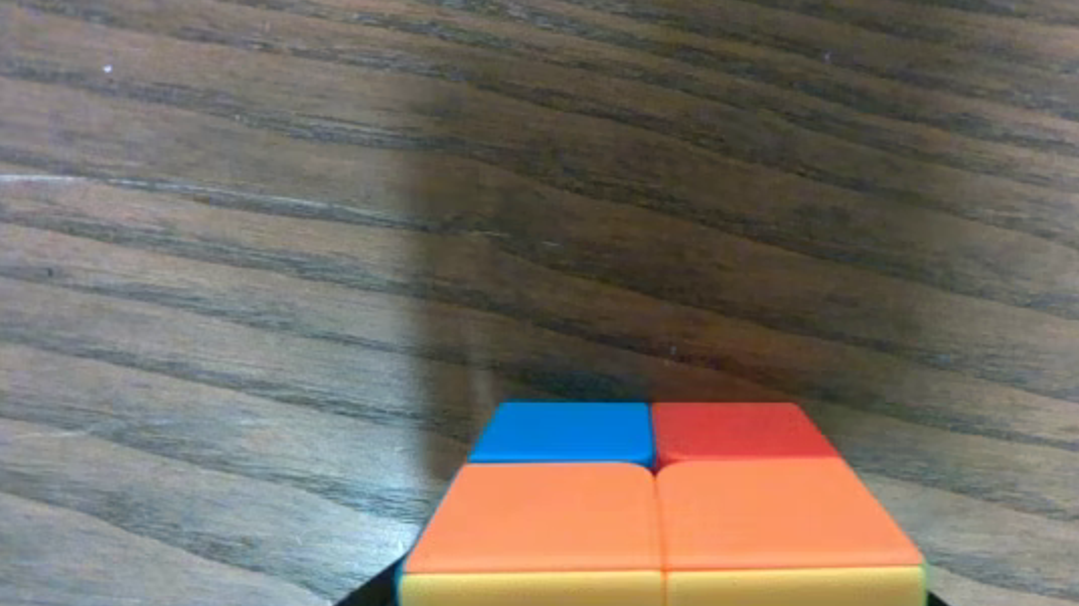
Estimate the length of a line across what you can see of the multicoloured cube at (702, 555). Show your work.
Actual span ≈ 5.3 cm
Endpoints: (409, 555), (920, 555)
Span in the image = 920 - 409 = 511 px
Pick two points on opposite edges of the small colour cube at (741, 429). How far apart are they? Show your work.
Actual span ≈ 2.4 cm
Endpoints: (657, 435), (814, 425)
Span in the image = √((814 - 657)² + (435 - 425)²) = 157 px
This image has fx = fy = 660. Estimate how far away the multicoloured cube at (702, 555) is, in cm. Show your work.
Depth = focal length · actual span / span in the image = 660 · 5.3 / 511 = 6.8 cm
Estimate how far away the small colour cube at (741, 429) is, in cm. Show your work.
Depth = focal length · actual span / span in the image = 660 · 2.4 / 157 = 10.1 cm
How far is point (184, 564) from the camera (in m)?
0.11
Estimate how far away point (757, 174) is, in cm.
10.0
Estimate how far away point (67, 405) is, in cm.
10.6
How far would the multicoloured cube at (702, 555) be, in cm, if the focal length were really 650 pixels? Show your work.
Depth = focal length · actual span / span in the image = 650 · 5.3 / 511 = 6.7 cm
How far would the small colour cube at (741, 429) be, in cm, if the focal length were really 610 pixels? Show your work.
Depth = focal length · actual span / span in the image = 610 · 2.4 / 157 = 9.3 cm
